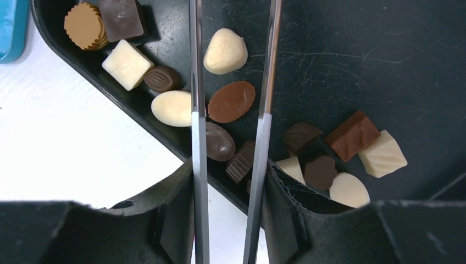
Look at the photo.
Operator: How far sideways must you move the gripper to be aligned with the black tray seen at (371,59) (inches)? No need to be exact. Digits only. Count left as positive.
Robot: -4
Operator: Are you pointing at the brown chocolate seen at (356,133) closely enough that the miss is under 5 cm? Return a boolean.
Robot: false
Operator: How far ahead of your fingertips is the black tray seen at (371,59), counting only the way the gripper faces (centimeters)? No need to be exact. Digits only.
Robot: 7
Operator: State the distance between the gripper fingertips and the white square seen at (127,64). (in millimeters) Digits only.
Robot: 101
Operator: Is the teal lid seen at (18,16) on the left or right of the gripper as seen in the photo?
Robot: left
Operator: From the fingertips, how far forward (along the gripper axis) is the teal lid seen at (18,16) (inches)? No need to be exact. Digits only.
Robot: 4
